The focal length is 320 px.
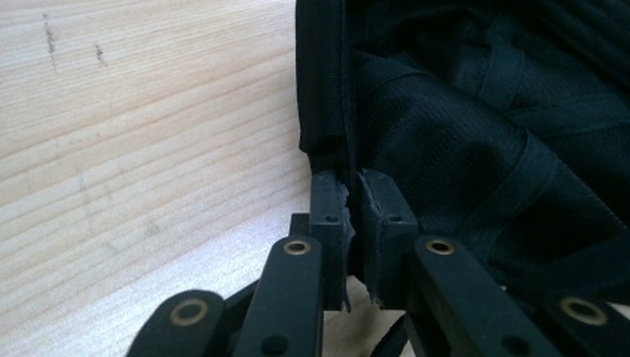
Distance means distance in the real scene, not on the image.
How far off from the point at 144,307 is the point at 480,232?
0.122m

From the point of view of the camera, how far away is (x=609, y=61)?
15.5cm

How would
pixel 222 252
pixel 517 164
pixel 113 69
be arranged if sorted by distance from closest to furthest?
pixel 517 164 → pixel 222 252 → pixel 113 69

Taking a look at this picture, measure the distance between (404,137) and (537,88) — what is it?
0.087 meters

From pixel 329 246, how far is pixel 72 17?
0.639ft

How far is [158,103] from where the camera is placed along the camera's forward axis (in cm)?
15.4

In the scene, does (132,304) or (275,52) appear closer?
(132,304)

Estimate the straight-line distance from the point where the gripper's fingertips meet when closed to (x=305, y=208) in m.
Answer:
0.027

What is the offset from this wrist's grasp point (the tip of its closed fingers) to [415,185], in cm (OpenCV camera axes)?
(2.4, -0.5, -0.5)

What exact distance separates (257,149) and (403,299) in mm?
94

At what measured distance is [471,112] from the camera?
0.105 meters

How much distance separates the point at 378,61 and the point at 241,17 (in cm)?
9.7

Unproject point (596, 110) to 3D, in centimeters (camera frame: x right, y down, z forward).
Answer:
(12.5, -3.0, 14.2)

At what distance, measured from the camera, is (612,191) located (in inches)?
5.13

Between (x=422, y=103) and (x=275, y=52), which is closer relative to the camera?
(x=422, y=103)

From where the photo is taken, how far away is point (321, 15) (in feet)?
0.298

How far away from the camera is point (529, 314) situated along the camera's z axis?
0.199 ft

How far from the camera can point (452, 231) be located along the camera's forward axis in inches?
4.32

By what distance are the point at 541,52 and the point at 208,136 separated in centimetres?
17.0

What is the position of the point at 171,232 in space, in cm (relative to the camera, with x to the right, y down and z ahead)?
(-5.7, 2.2, 12.9)

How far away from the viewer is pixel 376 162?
0.113 metres

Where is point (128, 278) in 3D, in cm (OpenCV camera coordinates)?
(-7.0, 3.8, 12.0)

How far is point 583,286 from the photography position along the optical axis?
0.337ft

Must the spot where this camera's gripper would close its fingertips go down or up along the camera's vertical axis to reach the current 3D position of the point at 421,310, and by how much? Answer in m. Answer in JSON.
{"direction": "down", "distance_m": 0.021}

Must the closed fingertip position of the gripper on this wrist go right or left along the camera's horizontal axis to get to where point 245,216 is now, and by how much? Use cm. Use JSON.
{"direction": "left", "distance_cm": 3.8}

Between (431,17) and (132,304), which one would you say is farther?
(431,17)

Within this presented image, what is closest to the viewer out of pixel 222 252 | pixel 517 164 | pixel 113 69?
pixel 517 164
